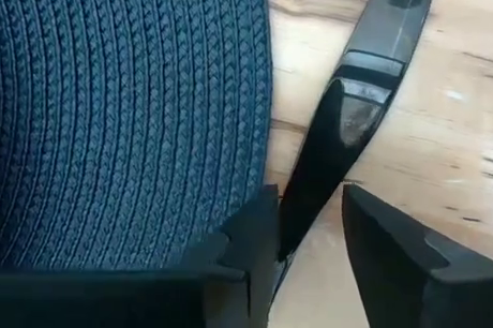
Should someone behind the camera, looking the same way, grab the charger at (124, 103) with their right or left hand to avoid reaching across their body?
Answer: left
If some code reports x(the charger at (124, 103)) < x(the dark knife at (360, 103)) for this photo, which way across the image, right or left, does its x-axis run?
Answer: right
